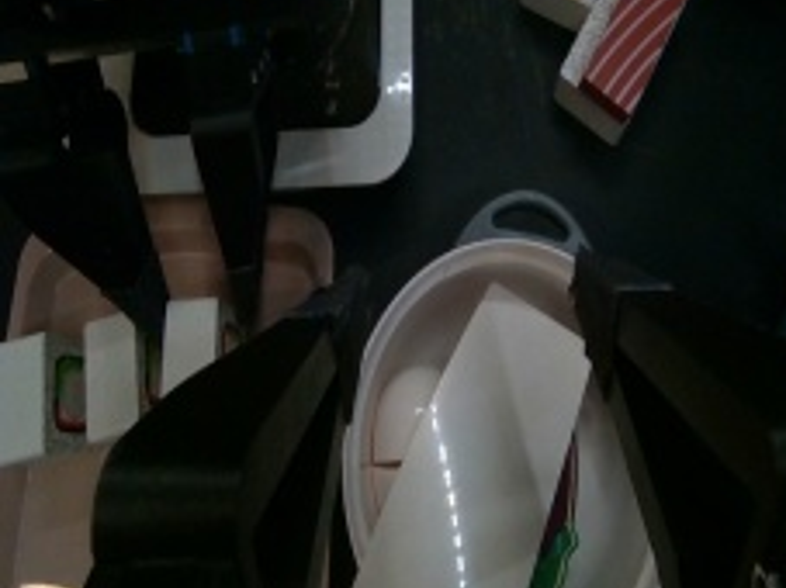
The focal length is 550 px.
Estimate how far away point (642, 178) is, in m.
0.272
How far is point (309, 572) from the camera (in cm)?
10.1
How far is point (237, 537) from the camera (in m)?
0.069
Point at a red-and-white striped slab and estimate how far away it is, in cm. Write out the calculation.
Position in the image: (645, 15)
Edge pixels: (615, 7), (671, 33)
Size in the image = √((671 - 615)² + (33 - 7)²) = 62 px
True size ≈ 2.8 cm
Depth = focal length × true size / size in the image = 550 × 2.8 / 62 = 24.8 cm
